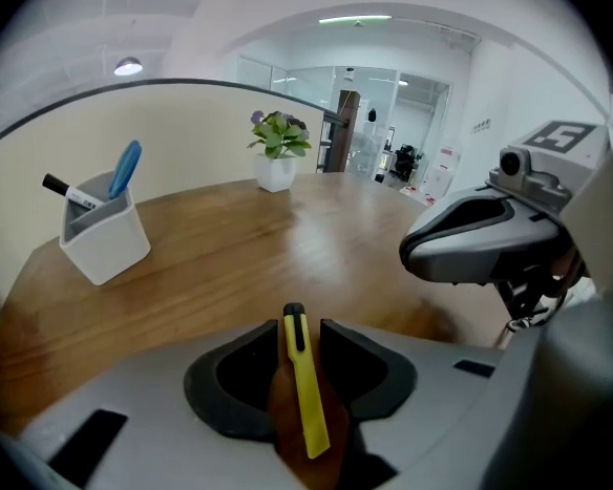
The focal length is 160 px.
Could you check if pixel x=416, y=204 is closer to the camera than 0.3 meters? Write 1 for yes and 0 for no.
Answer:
0
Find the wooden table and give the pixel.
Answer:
x=225, y=258
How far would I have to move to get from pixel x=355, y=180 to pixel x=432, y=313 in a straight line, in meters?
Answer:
distance from pixel x=355, y=180 to pixel x=432, y=313 is roughly 0.427 meters
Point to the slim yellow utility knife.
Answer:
x=304, y=386
